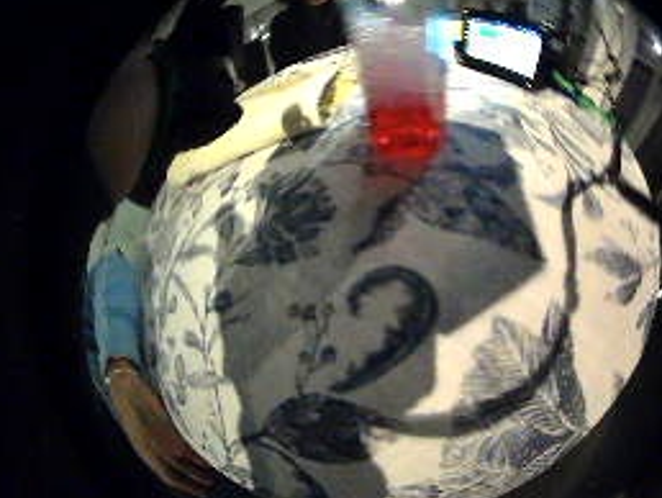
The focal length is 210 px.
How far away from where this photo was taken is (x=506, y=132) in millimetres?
118

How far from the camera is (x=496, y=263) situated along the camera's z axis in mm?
86

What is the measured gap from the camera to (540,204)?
0.086 meters

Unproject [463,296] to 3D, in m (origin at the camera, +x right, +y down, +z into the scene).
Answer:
(0.063, 0.024, 0.087)

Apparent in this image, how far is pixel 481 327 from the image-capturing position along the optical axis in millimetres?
77

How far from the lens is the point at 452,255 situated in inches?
3.83

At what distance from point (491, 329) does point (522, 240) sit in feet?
0.187

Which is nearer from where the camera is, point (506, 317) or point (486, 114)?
point (506, 317)

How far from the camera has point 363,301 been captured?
0.344 ft

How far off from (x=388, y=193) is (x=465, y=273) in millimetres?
68

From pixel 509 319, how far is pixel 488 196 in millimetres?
78

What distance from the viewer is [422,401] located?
72 millimetres

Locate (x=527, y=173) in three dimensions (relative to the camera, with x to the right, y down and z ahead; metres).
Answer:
(0.137, -0.059, 0.098)

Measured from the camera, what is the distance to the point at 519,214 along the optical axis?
0.296ft

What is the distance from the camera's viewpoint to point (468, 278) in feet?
0.293

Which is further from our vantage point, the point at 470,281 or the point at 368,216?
the point at 368,216

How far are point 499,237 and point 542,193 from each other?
0.191 ft

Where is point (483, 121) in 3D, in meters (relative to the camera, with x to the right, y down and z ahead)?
(0.128, -0.119, 0.131)

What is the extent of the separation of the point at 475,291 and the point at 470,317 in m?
0.014

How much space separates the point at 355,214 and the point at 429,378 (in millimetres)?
101
